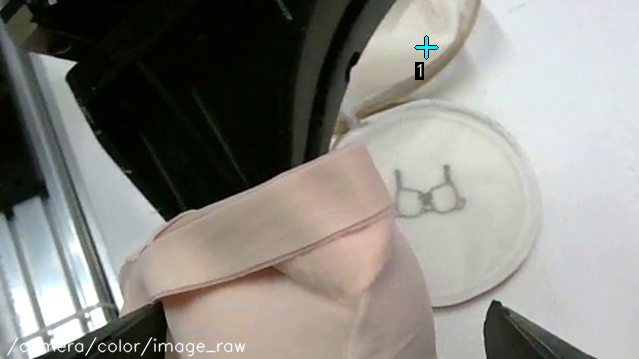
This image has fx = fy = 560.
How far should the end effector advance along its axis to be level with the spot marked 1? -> Around 29.0 cm.
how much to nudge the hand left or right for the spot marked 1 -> Right by 6.2 cm.
